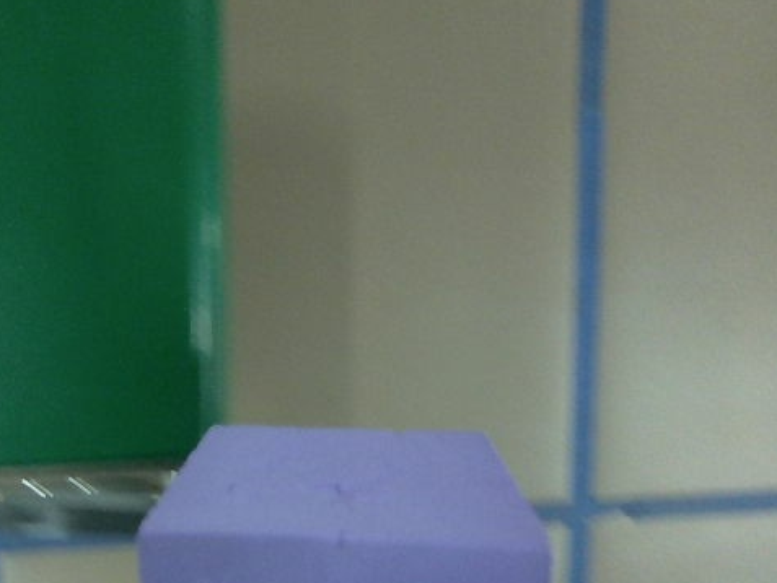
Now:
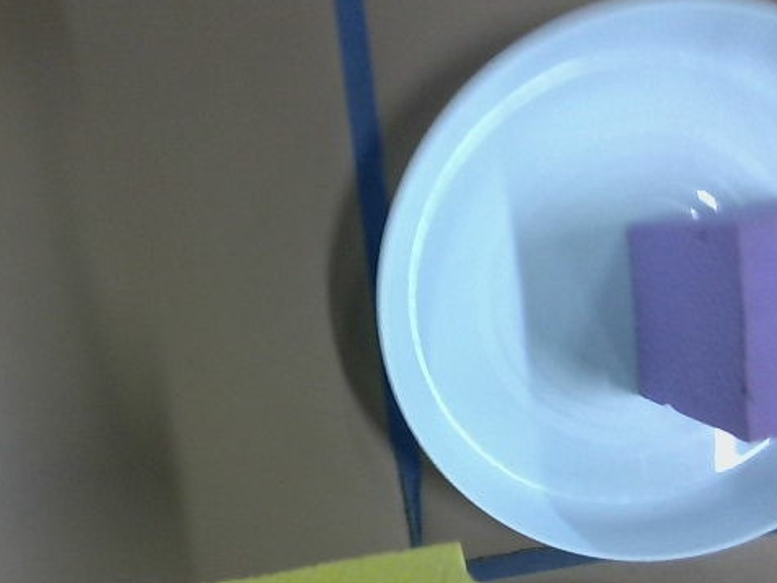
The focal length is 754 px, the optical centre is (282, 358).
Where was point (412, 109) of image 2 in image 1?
out of view
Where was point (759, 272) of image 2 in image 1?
out of view
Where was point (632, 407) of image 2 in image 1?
out of view
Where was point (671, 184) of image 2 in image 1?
out of view
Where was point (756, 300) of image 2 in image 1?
out of view
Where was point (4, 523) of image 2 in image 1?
out of view
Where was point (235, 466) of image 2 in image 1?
out of view
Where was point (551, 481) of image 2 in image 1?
out of view
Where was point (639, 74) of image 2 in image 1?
out of view
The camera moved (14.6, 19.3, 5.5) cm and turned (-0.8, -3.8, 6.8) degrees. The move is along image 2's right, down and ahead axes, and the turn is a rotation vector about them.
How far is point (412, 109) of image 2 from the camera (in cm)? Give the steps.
Match in image 1: out of view, so can't triangulate
Depth: about 25.6 cm
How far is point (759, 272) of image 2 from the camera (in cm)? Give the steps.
Match in image 1: out of view, so can't triangulate
Depth: about 19.8 cm
